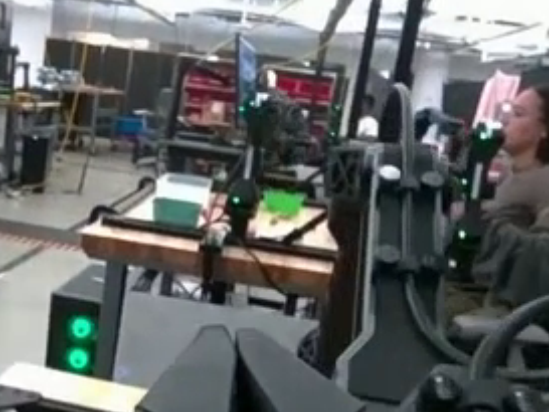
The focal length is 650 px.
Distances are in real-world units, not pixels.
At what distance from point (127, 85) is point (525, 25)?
3126 millimetres

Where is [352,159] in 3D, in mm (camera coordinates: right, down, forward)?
(53, -32, 472)

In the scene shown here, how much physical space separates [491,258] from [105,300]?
3.512 feet

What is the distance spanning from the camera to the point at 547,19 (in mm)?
5116

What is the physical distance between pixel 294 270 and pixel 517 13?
13.670 feet

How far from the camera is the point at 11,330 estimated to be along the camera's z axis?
2964mm

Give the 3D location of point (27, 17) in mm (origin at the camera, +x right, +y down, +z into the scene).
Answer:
(-2136, -1633, 5462)

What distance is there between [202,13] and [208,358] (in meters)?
5.628

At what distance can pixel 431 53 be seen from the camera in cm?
550.7

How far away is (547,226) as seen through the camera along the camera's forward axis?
1917mm

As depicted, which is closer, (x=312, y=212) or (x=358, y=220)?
(x=358, y=220)

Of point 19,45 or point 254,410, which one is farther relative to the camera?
point 19,45

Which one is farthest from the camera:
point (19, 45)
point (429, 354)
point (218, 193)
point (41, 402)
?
point (19, 45)

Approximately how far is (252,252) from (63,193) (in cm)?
444.6

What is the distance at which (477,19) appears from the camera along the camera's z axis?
5.213 meters

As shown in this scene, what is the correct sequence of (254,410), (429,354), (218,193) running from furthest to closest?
(218,193), (429,354), (254,410)

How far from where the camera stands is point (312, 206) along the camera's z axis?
234.7cm

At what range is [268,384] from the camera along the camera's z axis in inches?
3.18

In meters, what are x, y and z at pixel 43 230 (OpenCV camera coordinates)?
(-1.718, 0.176, 4.643)

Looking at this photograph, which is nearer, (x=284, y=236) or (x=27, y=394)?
(x=27, y=394)

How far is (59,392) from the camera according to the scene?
2.544 ft

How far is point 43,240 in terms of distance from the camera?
445.1 centimetres

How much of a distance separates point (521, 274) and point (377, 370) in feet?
5.446
